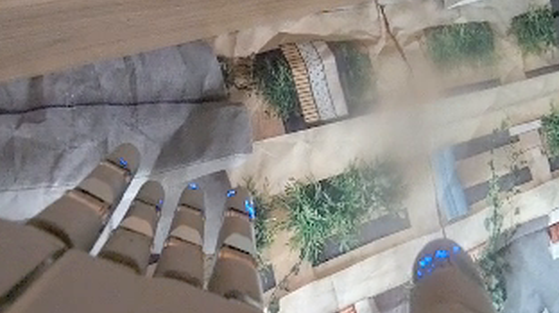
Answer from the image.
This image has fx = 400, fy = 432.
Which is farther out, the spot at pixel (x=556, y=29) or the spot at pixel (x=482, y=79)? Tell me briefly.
Farther: the spot at pixel (x=556, y=29)

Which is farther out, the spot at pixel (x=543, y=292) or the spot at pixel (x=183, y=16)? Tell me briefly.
Farther: the spot at pixel (x=543, y=292)

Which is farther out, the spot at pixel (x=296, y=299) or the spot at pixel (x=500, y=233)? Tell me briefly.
Farther: the spot at pixel (x=500, y=233)

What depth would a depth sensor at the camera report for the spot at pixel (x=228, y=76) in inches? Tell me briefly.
It's about 22.0in away.

